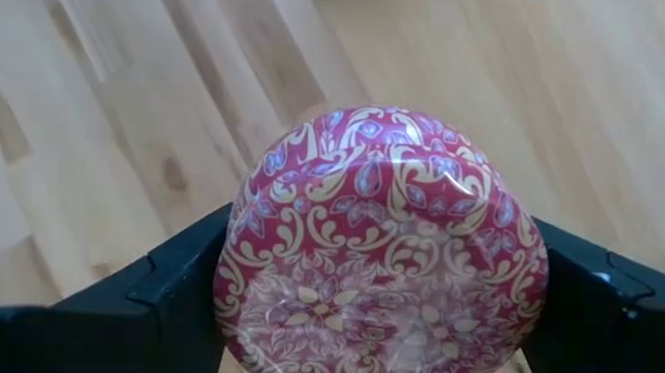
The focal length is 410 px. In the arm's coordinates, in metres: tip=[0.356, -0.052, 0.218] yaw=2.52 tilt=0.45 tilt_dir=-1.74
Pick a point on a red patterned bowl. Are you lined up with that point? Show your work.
Red patterned bowl: at (381, 240)
Spot straight below the gripper: (372, 217)
Offset right in the image ≈ 0.007 m
Offset up in the image ≈ 0.001 m
Image right, in the arm's axes = (cos(yaw), sin(yaw)) = (cos(2.52), sin(2.52)) = (-0.813, 0.582)
Image up, in the arm's axes = (-sin(yaw), cos(yaw)) = (-0.582, -0.813)
Move = offset right × image right + offset up × image up = 0.007 × (-0.813, 0.582) + 0.001 × (-0.582, -0.813) = (-0.006, 0.003) m
Goal = tip + move = (0.356, -0.052) + (-0.006, 0.003) = (0.350, -0.049) m
Length of the move = √((-0.006)² + 0.003²) = 0.007 m
Lined up (within 0.02 m)? 0.007 < 0.02, so yes
